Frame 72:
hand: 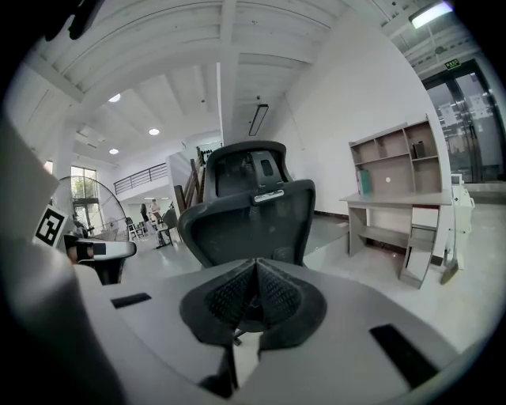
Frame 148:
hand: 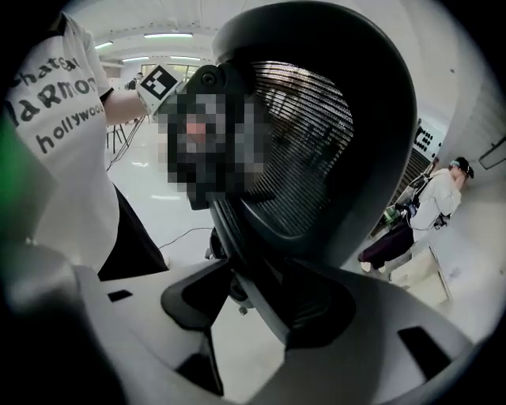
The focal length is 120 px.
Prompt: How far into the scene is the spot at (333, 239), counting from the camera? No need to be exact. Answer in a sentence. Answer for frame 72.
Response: The z-distance from the camera to the spot at (333, 239) is 1.16 m.

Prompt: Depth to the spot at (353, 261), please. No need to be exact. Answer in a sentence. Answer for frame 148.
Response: As far as I can tell, the spot at (353, 261) is 1.03 m from the camera.

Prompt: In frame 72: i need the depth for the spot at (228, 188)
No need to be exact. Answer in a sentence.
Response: Relative to the camera, the spot at (228, 188) sits at a depth of 0.35 m.

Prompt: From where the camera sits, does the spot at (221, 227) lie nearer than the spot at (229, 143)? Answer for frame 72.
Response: yes

